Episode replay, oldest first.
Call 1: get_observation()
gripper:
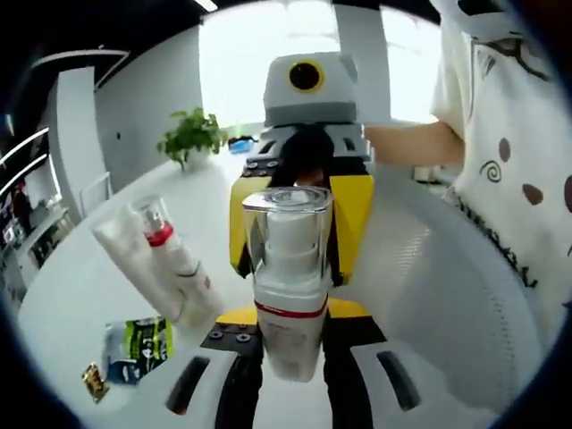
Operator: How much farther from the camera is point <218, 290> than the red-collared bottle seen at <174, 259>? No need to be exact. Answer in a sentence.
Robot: In this image, point <218, 290> is behind the red-collared bottle seen at <174, 259> by roughly 90 millimetres.
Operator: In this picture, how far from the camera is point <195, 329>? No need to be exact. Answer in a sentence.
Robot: Measured from the camera, point <195, 329> is 203 millimetres away.
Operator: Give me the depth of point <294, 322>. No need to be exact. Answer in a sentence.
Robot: Seen from the camera, point <294, 322> lies at a depth of 66 millimetres.
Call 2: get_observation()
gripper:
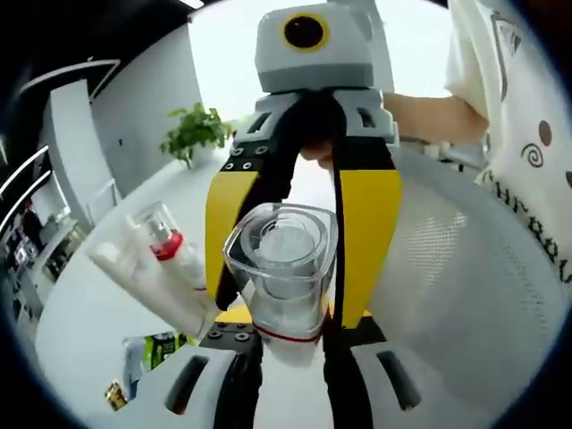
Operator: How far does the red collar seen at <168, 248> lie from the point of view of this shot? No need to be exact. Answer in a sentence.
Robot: The distance between the lens and the red collar seen at <168, 248> is 160 millimetres.
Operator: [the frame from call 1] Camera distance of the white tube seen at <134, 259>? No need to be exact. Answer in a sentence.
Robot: The distance from the camera to the white tube seen at <134, 259> is 135 millimetres.
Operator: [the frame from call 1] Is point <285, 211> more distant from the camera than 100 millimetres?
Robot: No.
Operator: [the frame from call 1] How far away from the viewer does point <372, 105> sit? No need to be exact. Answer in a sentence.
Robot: The range from the camera to point <372, 105> is 1924 millimetres.
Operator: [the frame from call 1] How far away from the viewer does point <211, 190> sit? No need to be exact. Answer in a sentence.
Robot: Along the camera's viewing axis, point <211, 190> is 623 millimetres out.
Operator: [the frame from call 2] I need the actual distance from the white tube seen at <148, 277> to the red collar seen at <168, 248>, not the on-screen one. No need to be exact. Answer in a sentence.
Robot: In the real scene, the white tube seen at <148, 277> and the red collar seen at <168, 248> are separated by 40 millimetres, point to point.
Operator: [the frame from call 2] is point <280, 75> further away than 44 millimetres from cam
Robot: Yes.
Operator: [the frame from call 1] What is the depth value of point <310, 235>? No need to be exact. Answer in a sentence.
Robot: In camera coordinates, point <310, 235> has a depth of 60 millimetres.
